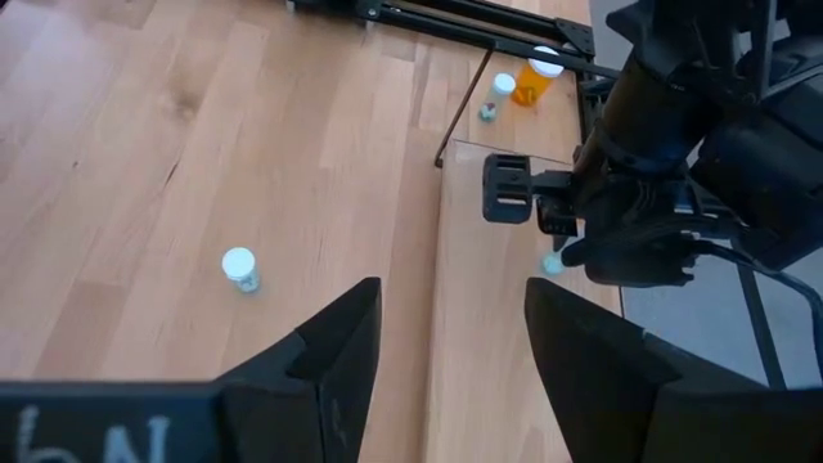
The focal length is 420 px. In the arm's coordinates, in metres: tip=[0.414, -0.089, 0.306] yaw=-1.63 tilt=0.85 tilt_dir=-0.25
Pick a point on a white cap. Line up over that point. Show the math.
White cap: pixel (238, 257)
Where the gripper would land: (348, 396)
Offset right in the picture ≈ -0.105 m
Offset up in the picture ≈ 0.101 m
Picture right, in the arm's axes = (cos(yaw), sin(yaw)) = (cos(-1.63), sin(-1.63)) = (-0.059, -0.998)
Picture up, in the arm's axes = (-sin(yaw), cos(yaw)) = (0.998, -0.059)
Move = offset right × picture right + offset up × picture up = -0.105 × (-0.059, -0.998) + 0.101 × (0.998, -0.059) = (0.107, 0.099) m
Goal = tip + move = (0.414, -0.089) + (0.107, 0.099) = (0.521, 0.010) m
Distance to move = √(0.107² + 0.099²) = 0.146 m
Already lined up (within 0.02 m)? 0.146 ≥ 0.02, so no
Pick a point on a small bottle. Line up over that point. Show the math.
Small bottle: pixel (502, 89)
Where the gripper would land: (348, 396)
Offset right in the picture ≈ 0.151 m
Offset up in the picture ≈ 0.339 m
Picture right, in the arm's axes = (cos(yaw), sin(yaw)) = (cos(-1.63), sin(-1.63)) = (-0.059, -0.998)
Picture up, in the arm's axes = (-sin(yaw), cos(yaw)) = (0.998, -0.059)
Move = offset right × picture right + offset up × picture up = 0.151 × (-0.059, -0.998) + 0.339 × (0.998, -0.059) = (0.329, -0.171) m
Goal = tip + move = (0.414, -0.089) + (0.329, -0.171) = (0.743, -0.260) m
Distance to move = √(0.329² + (-0.171)²) = 0.371 m
Already lined up (within 0.02 m)? 0.371 ≥ 0.02, so no
